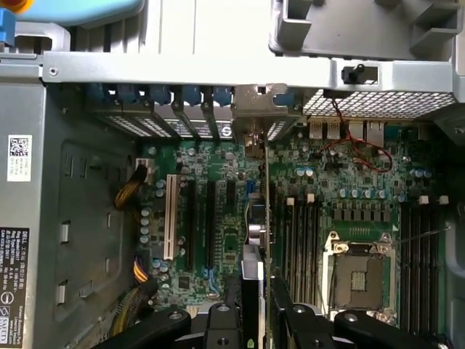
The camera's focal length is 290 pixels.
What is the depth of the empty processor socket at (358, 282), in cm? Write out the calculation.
True span ~ 5.1 cm
Opposite edges: (333, 282), (382, 282)
Span in pixels = 382 - 333 = 49 px
Distance = focal length * true span / span in pixels = 290 * 5.1 / 49 = 30.2 cm
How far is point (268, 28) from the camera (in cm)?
32.7
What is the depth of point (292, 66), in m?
0.15
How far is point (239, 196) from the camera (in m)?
0.30
